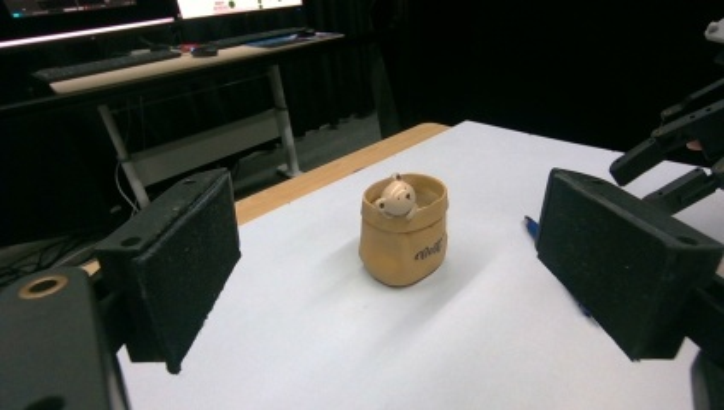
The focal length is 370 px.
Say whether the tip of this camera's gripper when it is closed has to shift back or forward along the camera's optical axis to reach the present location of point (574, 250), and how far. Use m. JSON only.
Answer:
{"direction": "back", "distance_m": 0.022}

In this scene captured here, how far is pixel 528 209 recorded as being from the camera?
0.431 meters

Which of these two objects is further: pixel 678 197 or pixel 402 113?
pixel 402 113

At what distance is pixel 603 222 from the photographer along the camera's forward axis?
8.0cm

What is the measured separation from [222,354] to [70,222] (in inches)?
65.81

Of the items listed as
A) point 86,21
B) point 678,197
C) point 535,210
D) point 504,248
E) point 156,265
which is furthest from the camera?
point 86,21

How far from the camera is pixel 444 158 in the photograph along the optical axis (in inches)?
22.68

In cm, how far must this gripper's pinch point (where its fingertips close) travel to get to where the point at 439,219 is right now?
22.2

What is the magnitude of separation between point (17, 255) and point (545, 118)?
212.9cm

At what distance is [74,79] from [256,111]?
1120 mm

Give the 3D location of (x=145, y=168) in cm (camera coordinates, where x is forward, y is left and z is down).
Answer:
(159.3, 93.3, -16.2)

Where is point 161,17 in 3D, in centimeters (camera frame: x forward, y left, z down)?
(147.2, 80.3, -75.2)

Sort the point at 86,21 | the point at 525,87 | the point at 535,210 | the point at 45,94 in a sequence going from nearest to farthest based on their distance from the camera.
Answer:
1. the point at 535,210
2. the point at 525,87
3. the point at 45,94
4. the point at 86,21

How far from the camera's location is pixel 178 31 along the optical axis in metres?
1.593

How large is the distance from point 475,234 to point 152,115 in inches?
75.53

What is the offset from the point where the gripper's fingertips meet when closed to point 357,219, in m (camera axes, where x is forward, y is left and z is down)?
(0.337, 0.015, 0.015)

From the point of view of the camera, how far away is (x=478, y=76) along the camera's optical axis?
117.5 cm

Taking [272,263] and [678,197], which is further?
[272,263]

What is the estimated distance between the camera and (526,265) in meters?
0.349

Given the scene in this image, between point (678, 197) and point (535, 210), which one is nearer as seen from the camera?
point (678, 197)

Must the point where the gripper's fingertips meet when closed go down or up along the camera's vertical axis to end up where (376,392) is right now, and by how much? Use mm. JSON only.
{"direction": "down", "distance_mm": 127}

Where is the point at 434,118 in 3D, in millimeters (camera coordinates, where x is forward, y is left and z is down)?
(1430, -280, -335)

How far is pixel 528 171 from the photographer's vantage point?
511 millimetres

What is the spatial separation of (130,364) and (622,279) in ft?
1.123

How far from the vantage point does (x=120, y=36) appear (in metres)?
1.402

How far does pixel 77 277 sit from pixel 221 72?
122.8cm

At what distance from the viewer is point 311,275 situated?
36.8 centimetres
